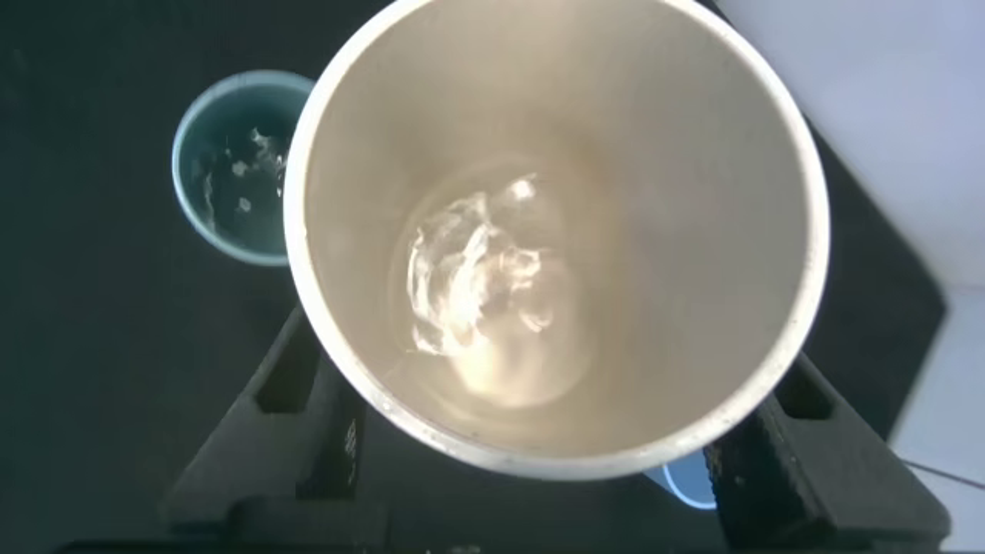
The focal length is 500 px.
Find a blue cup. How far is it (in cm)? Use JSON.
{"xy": [237, 123], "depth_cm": 21.1}
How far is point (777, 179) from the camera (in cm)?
8.2
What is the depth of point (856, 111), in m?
0.419
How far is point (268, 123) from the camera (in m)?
0.225
